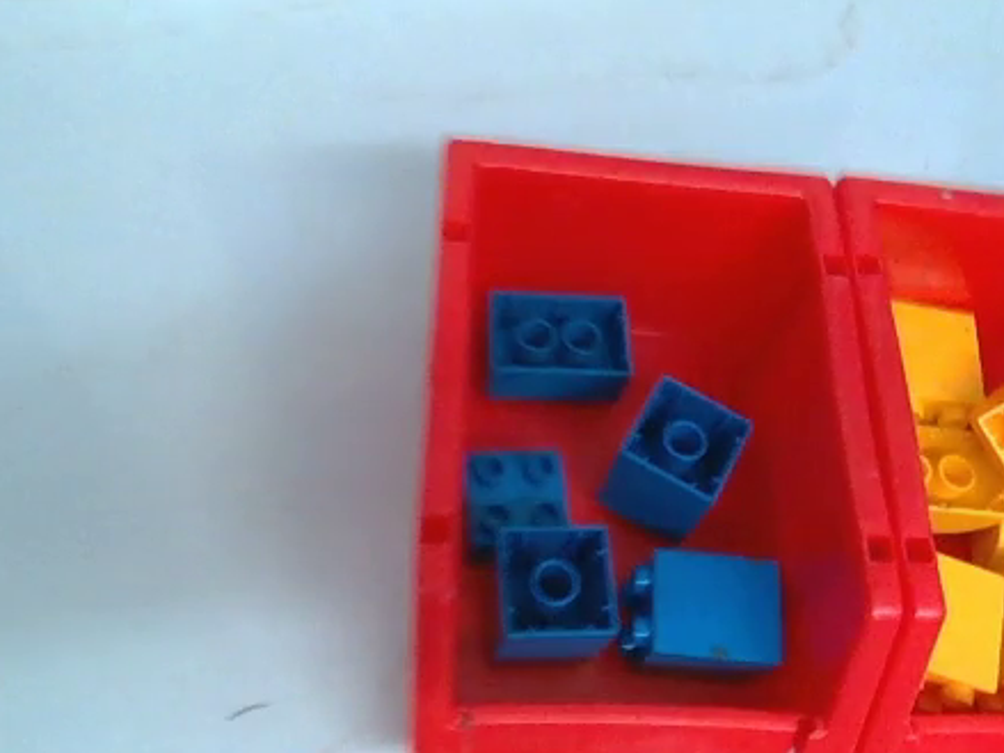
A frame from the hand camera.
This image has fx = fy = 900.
The longer of the blue lego at (705, 607) and the red tray at (730, 264) in real life is the red tray.
For the blue brick at (678, 454) versus the red tray at (730, 264) in the camera frame, the vertical direction is down.
To get the blue brick at (678, 454) to the position of the blue lego at (705, 607), move it in camera terms 0.6 centimetres right, 4.5 centimetres down and 0.9 centimetres back.
